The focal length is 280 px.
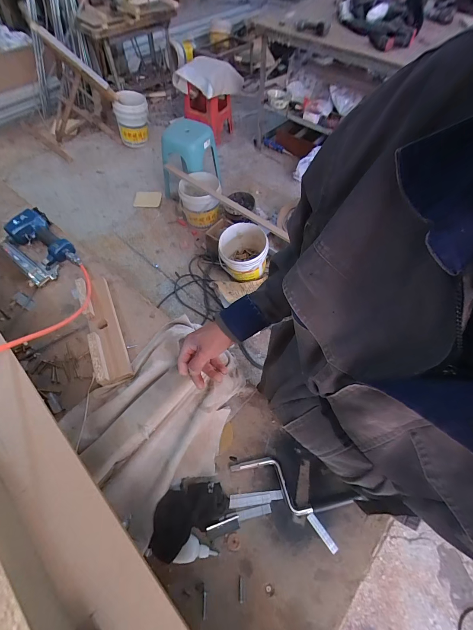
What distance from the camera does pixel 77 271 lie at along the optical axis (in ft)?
2.59

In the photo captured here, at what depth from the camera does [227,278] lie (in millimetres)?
1826

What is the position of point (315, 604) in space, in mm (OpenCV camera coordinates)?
(124, 454, 441)

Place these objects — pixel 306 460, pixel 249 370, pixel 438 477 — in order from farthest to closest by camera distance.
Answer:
pixel 249 370 > pixel 306 460 > pixel 438 477

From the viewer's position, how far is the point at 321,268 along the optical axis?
0.27m

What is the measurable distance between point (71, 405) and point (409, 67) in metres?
0.73

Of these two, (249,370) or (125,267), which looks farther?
(125,267)

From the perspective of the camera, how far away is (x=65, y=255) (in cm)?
78.7

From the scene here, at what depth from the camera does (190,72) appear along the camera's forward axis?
2169mm

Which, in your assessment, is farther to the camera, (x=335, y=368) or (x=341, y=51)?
(x=341, y=51)

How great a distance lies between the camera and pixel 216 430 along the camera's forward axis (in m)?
0.56

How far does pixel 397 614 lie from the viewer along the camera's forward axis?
3.503 feet

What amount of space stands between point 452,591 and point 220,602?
1.25m

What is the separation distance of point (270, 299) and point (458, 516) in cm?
35.0

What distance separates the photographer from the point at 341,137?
0.28 meters

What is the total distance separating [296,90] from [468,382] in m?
2.64

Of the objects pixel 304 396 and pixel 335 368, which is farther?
pixel 304 396

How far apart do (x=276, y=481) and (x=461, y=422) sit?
444mm

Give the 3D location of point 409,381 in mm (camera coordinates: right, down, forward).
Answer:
(130, 50, 212)

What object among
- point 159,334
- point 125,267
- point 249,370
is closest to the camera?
point 159,334

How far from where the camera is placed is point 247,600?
44.4 centimetres

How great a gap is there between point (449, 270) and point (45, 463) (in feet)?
1.50

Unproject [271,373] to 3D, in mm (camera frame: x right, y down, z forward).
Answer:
(70, 119, 569)
